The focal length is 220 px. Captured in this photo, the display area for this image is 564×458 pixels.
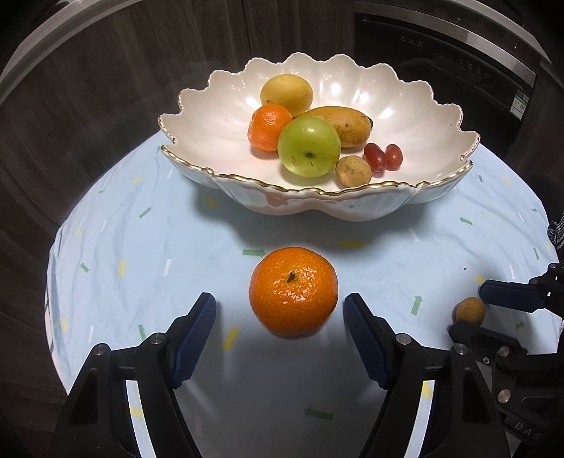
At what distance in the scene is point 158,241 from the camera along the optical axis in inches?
6.26

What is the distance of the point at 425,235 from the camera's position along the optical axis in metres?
0.140

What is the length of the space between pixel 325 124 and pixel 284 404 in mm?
186

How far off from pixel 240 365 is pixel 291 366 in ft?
0.096

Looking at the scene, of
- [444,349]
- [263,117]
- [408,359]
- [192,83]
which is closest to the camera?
[408,359]

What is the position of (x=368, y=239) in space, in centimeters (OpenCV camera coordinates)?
(6.3, 0.0, 14.4)

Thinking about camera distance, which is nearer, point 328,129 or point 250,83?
point 328,129

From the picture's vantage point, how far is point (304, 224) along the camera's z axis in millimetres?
155

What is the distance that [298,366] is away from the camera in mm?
106

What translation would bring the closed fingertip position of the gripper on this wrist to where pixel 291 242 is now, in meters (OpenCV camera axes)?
(0.009, -0.033, 0.018)

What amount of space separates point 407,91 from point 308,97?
12.9 centimetres

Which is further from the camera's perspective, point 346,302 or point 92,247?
point 92,247

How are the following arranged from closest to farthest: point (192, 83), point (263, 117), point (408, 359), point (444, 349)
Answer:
1. point (408, 359)
2. point (444, 349)
3. point (263, 117)
4. point (192, 83)

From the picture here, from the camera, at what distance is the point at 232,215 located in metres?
0.166

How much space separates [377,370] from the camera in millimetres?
68

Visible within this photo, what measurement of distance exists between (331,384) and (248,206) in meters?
0.109

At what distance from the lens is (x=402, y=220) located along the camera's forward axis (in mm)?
149

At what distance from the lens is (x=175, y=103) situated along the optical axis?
0.358 metres

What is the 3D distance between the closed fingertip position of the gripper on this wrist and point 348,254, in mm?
54

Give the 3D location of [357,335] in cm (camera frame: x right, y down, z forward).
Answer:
(3.9, 4.8, 9.6)

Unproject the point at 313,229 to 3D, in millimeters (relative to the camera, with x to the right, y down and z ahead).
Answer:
(24, -7, 152)

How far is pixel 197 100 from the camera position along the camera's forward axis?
0.187 m

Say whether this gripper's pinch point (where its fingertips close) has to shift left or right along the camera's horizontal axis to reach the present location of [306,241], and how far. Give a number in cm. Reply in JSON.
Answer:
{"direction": "right", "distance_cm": 1.9}

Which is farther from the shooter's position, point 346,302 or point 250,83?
point 250,83

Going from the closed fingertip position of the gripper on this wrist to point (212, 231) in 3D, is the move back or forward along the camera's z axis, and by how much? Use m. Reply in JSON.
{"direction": "forward", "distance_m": 0.029}

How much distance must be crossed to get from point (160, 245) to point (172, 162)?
0.075 m

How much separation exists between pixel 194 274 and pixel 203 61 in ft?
1.496
